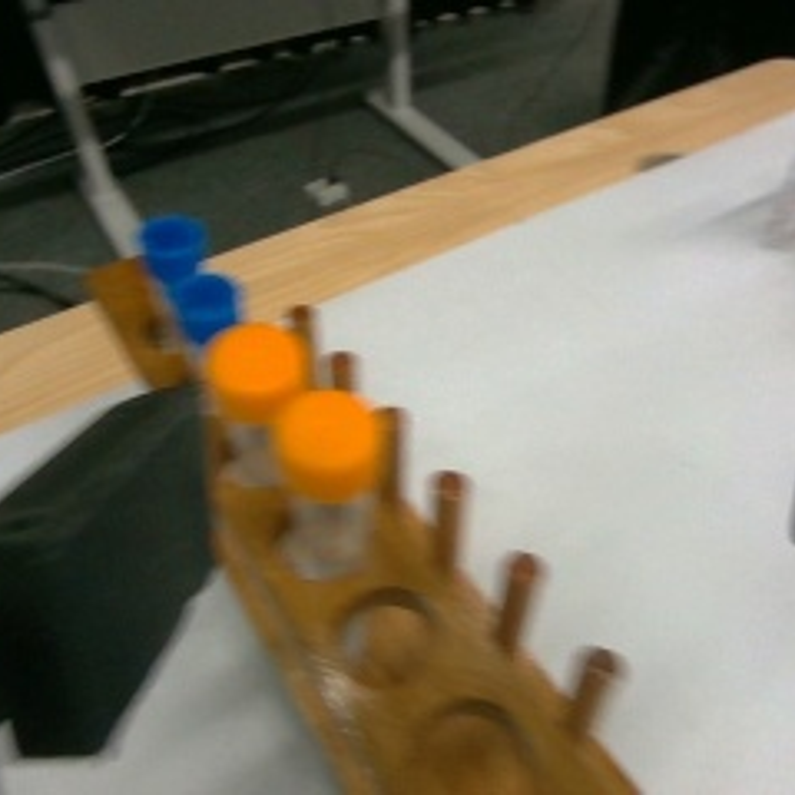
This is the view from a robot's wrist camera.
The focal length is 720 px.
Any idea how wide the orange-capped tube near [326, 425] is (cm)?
around 1.7 cm
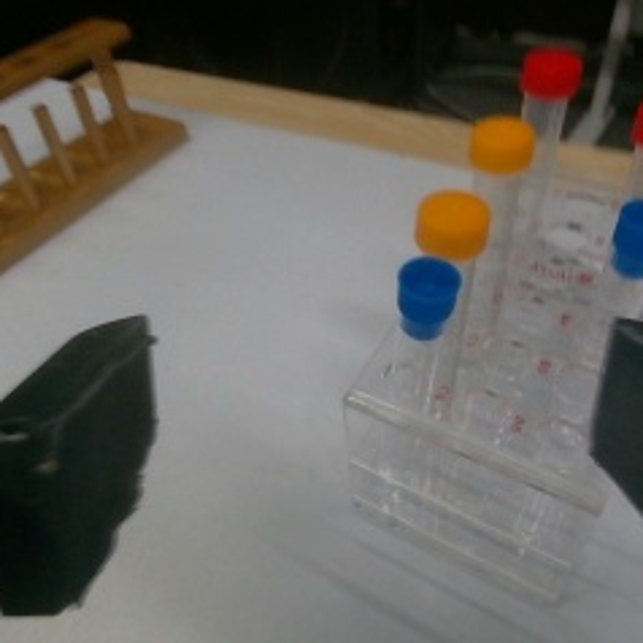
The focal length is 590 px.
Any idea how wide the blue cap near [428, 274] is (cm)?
around 1.5 cm
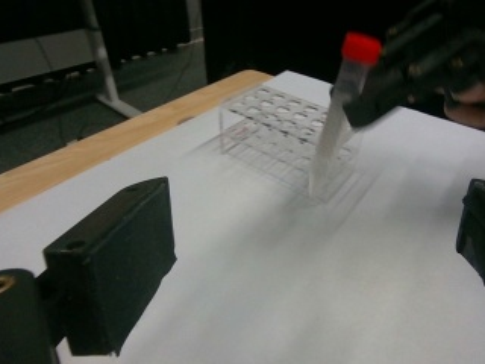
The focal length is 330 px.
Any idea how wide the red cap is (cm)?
around 2.1 cm
